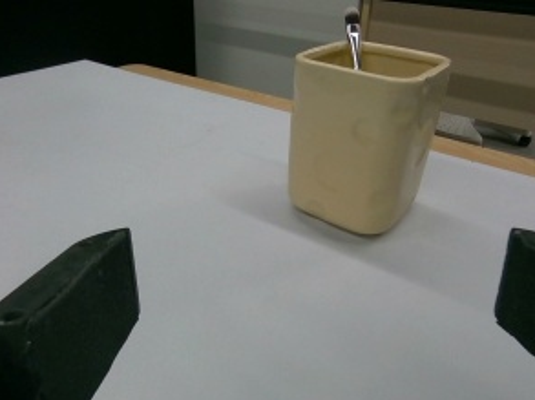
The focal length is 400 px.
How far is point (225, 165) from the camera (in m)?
0.355
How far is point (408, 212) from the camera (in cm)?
30.0
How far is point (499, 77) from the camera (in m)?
1.224
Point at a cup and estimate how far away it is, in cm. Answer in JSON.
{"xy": [364, 137], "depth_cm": 22.8}
